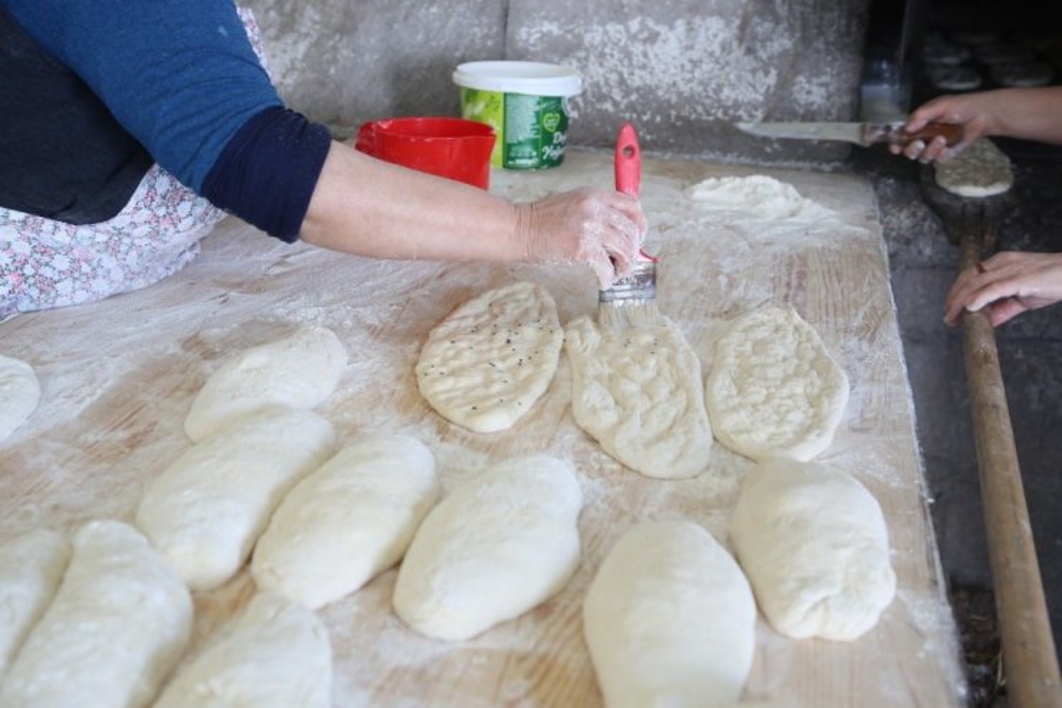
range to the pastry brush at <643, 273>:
1.62m
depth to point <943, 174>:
2.13m
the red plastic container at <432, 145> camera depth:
1.93m
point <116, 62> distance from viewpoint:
1.41m
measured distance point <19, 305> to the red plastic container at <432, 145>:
0.55m
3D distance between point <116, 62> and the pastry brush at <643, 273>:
0.58m
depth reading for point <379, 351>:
1.60m
